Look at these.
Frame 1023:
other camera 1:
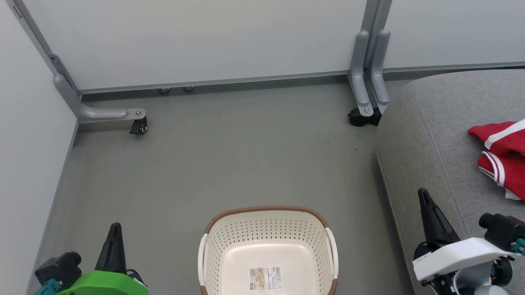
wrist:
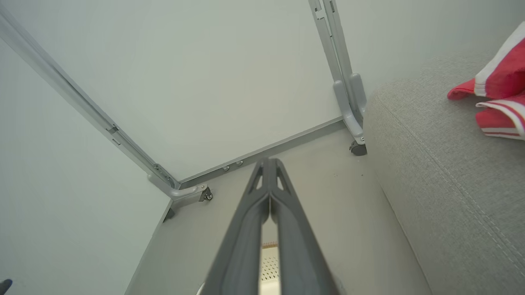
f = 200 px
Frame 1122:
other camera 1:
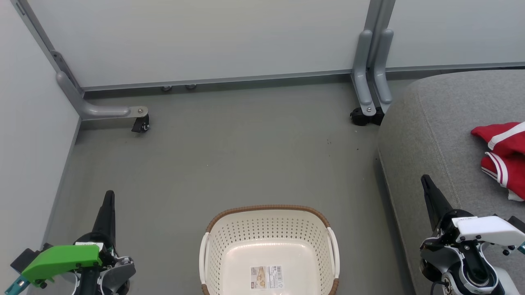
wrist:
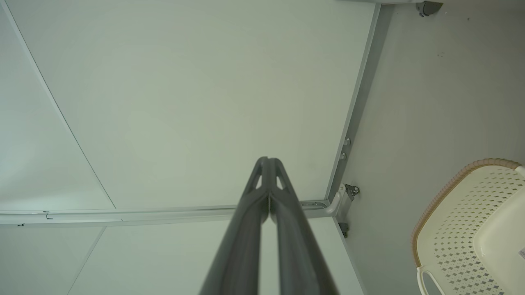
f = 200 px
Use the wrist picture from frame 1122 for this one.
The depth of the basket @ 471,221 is 394 millimetres.
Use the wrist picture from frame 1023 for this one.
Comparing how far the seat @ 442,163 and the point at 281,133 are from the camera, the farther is the point at 281,133.
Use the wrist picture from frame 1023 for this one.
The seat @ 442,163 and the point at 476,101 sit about 102 millimetres from each other.
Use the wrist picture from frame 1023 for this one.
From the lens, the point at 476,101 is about 262 millimetres away.
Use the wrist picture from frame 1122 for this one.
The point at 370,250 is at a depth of 851 millimetres.
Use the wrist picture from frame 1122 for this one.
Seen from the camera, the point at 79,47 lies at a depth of 642 millimetres.
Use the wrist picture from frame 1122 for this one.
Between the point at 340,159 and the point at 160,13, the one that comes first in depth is the point at 160,13.
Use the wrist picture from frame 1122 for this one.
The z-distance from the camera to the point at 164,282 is 780 millimetres.
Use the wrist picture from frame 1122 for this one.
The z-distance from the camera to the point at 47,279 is 764 millimetres.
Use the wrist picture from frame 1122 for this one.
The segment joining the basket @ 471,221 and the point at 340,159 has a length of 665 millimetres.
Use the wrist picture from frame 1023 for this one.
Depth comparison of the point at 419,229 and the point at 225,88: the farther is the point at 225,88.
